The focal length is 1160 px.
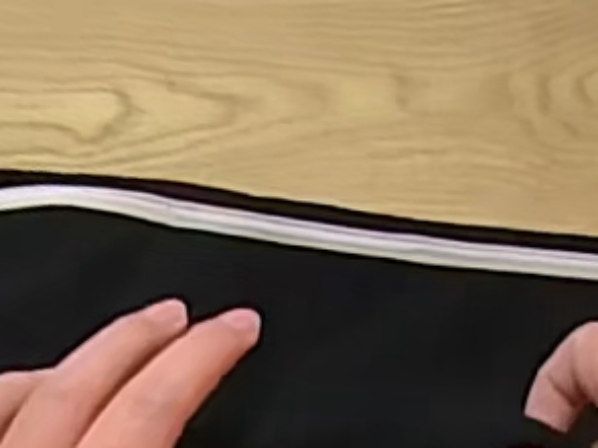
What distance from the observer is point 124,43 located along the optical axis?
1.799ft

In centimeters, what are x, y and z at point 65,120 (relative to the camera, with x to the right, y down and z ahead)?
(-10.1, -4.5, 50.9)

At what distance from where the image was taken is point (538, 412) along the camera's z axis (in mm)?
347

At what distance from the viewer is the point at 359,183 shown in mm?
487

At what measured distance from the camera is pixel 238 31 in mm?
553

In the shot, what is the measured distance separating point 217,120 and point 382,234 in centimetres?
11.6

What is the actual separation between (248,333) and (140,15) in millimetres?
281

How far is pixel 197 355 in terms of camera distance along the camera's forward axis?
0.310 metres

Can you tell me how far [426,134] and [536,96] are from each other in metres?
0.060

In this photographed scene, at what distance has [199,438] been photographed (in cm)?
34.0

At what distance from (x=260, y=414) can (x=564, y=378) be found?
0.091 meters

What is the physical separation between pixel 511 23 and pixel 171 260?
24.0 cm

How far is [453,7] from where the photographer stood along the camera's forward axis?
0.568m

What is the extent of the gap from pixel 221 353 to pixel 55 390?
0.145 ft

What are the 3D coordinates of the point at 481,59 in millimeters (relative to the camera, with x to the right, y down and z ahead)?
(86, -78, 543)

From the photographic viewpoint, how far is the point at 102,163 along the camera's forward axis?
489mm

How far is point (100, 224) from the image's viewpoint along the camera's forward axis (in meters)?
0.415

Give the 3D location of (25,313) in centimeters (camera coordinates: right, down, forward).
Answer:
(-9.0, 2.9, 39.2)
